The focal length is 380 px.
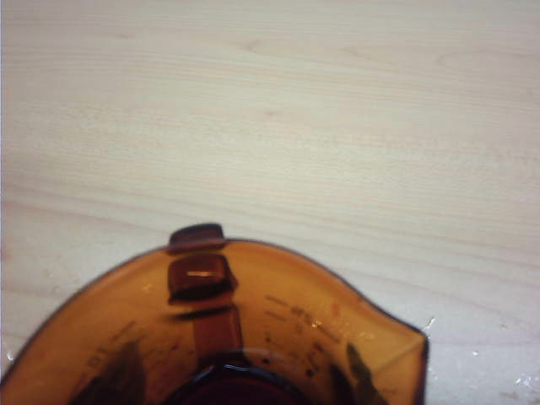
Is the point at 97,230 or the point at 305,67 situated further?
the point at 305,67

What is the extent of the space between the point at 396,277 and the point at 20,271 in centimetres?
13.9

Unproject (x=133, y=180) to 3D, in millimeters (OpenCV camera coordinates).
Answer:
(-65, -10, 177)

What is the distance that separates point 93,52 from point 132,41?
0.028 meters

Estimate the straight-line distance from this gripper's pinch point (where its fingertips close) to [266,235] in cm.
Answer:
6.3

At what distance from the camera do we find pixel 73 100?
0.734 feet

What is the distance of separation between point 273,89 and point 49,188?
0.131 metres

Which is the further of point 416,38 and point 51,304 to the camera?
point 416,38

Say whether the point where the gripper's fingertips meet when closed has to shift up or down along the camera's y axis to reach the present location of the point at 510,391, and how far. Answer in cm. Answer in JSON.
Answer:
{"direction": "down", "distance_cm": 1.9}

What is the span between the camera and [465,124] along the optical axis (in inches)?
8.11

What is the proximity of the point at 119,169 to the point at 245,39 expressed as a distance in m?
0.151

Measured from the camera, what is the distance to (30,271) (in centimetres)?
14.3

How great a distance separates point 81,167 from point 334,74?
0.157 metres

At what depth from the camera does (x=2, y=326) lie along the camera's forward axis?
0.128 metres

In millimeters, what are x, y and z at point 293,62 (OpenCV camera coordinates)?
(12, -92, 255)

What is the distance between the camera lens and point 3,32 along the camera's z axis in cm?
29.1

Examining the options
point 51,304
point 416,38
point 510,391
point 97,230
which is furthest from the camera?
point 416,38

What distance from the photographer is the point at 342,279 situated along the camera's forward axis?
0.459 feet

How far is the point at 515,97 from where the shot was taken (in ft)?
0.734

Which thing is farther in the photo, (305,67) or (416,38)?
(416,38)

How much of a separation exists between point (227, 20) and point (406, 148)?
0.189m

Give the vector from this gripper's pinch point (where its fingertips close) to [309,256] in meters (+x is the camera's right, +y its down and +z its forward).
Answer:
(0.022, -0.016, 0.051)

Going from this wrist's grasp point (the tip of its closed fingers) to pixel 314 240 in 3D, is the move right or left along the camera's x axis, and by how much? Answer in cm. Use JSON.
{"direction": "right", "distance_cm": 2.5}

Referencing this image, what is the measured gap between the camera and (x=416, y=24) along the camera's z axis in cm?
29.6

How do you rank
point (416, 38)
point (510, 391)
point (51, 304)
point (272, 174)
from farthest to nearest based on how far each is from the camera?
point (416, 38) > point (272, 174) > point (51, 304) > point (510, 391)

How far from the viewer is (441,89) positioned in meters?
0.231

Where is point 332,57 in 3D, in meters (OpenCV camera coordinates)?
(0.039, -0.097, 0.259)
